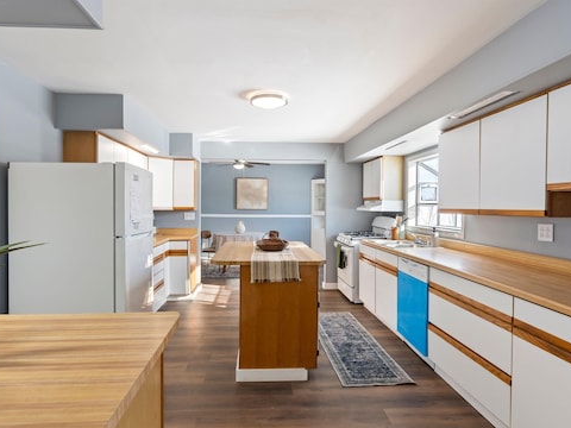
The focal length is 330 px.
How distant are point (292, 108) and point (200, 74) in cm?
117

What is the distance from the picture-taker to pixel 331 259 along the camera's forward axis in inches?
212

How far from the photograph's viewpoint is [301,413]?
2.18 metres

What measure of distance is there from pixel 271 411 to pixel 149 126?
3237 mm

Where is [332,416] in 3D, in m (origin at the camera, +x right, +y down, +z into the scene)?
(0.30, 1.30, 2.15)

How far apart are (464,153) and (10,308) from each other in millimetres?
3873

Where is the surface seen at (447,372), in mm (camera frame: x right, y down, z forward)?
(1173, 1153, 2462)

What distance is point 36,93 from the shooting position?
2.83 m

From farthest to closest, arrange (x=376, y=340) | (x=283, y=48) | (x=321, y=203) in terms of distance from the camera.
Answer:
(x=321, y=203) > (x=376, y=340) > (x=283, y=48)

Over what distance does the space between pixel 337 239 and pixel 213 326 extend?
7.93 ft

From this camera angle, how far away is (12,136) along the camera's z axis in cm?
255

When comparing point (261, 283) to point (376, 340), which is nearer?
point (261, 283)

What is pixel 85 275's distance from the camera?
2.60 meters

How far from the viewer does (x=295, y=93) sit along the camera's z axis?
310 centimetres

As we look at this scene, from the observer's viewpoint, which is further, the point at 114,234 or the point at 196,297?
the point at 196,297

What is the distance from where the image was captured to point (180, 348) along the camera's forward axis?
3.08 metres

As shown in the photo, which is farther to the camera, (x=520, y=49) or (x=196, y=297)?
(x=196, y=297)

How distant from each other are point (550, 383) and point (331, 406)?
48.8 inches

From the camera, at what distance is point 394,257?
334 centimetres

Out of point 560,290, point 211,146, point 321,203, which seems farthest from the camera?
point 321,203

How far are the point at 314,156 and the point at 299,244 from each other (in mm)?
2272

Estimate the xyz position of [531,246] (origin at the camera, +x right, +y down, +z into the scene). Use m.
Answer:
(1.82, 0.24, 2.55)

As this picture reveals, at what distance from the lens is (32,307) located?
8.36ft
